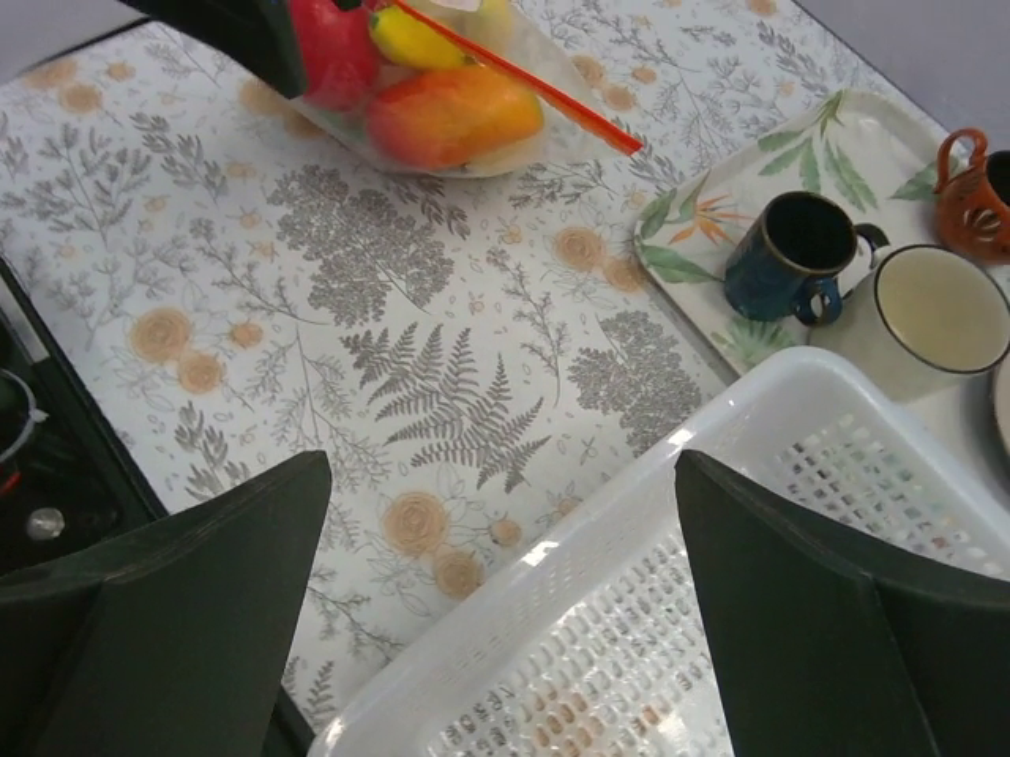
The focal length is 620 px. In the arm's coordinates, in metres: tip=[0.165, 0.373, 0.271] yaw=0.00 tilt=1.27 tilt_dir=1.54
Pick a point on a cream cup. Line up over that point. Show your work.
Cream cup: pixel (939, 308)
Where the gripper would land: (463, 575)
Error right in the image ≈ 0.295 m
Error up in the image ≈ 0.158 m
Image right, in the arm's axes = (cos(yaw), sin(yaw)) = (cos(0.00), sin(0.00)) = (1.000, 0.000)
Image up, in the arm's axes = (-sin(yaw), cos(yaw)) = (0.000, 1.000)
Move = error right * image right + error up * image up = 0.295 * (1.000, 0.000) + 0.158 * (0.000, 1.000) = (0.295, 0.158) m
Target = tip + move = (0.165, 0.373) + (0.295, 0.158) = (0.460, 0.531) m
Length of the move = sqrt(0.295^2 + 0.158^2) = 0.335 m
Lined up already (within 0.02 m)? 0.335 >= 0.02, so no
